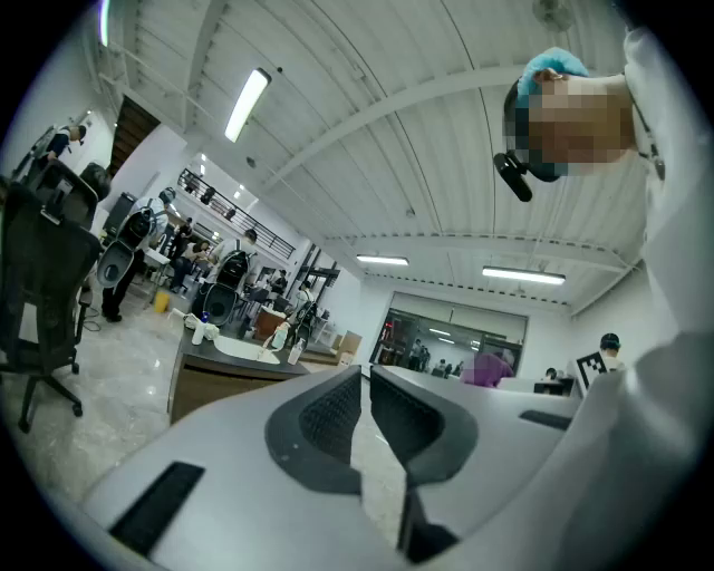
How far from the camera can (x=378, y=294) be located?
4868mm

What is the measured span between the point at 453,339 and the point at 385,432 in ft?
14.32

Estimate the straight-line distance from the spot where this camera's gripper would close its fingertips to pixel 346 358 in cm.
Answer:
439.6

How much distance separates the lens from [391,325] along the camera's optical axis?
4562mm

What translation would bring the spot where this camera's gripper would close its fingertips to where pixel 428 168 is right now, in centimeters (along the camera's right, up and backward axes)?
(70.8, 124.9, -136.1)

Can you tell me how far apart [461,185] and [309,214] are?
277.3 centimetres

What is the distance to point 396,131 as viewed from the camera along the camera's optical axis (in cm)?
121.5

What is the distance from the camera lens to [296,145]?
5.619ft

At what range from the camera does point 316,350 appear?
4.03m

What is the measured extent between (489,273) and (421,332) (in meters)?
2.50

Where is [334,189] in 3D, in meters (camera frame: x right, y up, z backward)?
(-0.375, 1.432, -2.313)

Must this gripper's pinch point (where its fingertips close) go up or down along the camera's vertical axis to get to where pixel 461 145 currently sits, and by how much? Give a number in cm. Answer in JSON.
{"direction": "up", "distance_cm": 127.2}

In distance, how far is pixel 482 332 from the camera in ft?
10.83

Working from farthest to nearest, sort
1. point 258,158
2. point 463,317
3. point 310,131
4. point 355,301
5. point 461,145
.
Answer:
1. point 355,301
2. point 463,317
3. point 258,158
4. point 310,131
5. point 461,145

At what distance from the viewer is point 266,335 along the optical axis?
9.919ft

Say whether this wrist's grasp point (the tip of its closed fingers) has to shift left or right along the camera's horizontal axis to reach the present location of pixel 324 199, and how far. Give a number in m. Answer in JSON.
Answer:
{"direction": "left", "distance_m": 0.597}

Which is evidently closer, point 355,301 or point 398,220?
point 398,220

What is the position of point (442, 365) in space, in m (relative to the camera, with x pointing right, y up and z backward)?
(1.977, -1.922, -3.577)

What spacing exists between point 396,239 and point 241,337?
2.65 m

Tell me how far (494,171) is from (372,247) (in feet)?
7.67

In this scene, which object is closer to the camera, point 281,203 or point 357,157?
point 357,157

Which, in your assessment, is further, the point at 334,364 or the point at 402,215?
the point at 334,364

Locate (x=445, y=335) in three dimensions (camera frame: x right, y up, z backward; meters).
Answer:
(2.100, -1.228, -3.768)

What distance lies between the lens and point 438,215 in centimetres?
201.7

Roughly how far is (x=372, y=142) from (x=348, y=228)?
1.89m

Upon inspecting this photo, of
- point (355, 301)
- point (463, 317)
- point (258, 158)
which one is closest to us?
point (258, 158)

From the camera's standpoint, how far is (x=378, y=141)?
1380 mm
